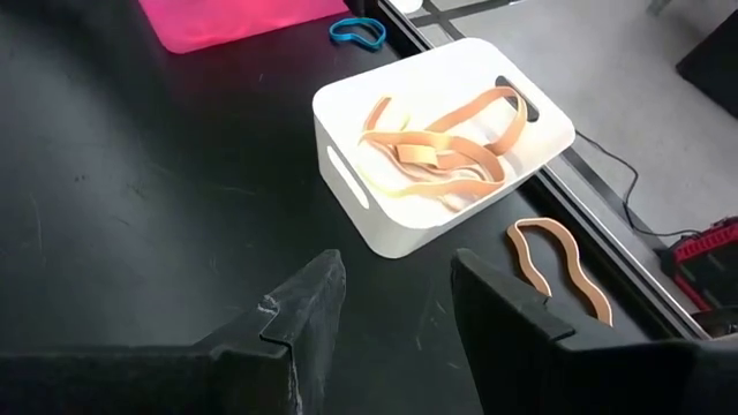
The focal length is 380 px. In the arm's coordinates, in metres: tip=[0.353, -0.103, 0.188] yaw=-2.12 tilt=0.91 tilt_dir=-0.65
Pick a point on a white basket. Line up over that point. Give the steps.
White basket: pixel (444, 143)
Spot straight below the gripper: (348, 365)
Offset right in the image: about 0.083 m
Offset up in the image: about 0.192 m
Image right, in the arm's axes = (cos(yaw), sin(yaw)) = (cos(-2.12), sin(-2.12)) = (-0.522, -0.853)
Image up, in the arm's axes = (-sin(yaw), cos(yaw)) = (0.853, -0.522)
Move = offset right * image right + offset up * image up = 0.083 * (-0.522, -0.853) + 0.192 * (0.853, -0.522) = (0.120, -0.171) m
Goal = tip + move = (0.353, -0.103) + (0.120, -0.171) = (0.473, -0.274) m
Length of the move = sqrt(0.120^2 + (-0.171)^2) = 0.209 m
Lined up before the move (within 0.02 m)? 0.209 >= 0.02, so no
